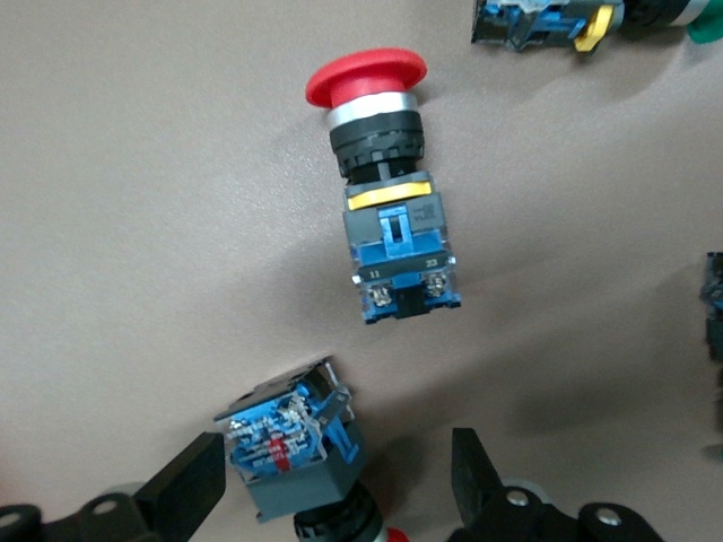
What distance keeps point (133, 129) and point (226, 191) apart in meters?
0.04

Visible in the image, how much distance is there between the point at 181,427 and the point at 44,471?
61mm

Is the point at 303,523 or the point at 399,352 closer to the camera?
the point at 303,523

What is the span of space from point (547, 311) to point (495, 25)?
0.10m

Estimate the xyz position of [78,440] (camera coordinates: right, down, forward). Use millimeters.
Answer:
(-116, 67, 175)

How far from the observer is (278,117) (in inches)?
6.27

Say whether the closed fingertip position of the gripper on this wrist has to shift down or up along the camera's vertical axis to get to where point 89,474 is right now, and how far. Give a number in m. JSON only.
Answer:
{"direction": "down", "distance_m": 0.019}

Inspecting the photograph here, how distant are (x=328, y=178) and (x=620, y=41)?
0.11m

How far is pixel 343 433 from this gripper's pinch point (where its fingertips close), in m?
0.02

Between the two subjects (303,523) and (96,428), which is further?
(96,428)

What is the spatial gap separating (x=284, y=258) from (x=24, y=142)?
108 millimetres

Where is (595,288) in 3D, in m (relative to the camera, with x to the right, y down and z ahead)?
(0.085, 0.005, 0.160)

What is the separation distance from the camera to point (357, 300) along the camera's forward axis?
16.4 cm

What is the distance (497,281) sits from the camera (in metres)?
0.16

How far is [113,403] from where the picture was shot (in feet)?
0.57

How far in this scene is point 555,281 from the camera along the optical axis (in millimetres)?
160

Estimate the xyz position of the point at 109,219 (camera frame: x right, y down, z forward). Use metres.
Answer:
(-0.098, -0.021, 0.166)

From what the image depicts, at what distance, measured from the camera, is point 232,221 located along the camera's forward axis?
164 mm

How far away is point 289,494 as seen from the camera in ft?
0.45

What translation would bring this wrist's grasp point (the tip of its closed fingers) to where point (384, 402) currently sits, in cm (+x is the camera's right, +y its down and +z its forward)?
(1.8, -1.4, 0.3)

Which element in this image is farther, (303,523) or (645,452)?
(645,452)

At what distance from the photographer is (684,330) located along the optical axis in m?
0.16

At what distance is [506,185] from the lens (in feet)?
0.52

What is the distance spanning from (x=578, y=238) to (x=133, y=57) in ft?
0.58

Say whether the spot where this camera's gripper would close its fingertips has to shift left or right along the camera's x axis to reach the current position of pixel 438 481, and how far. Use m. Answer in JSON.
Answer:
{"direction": "right", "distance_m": 0.039}
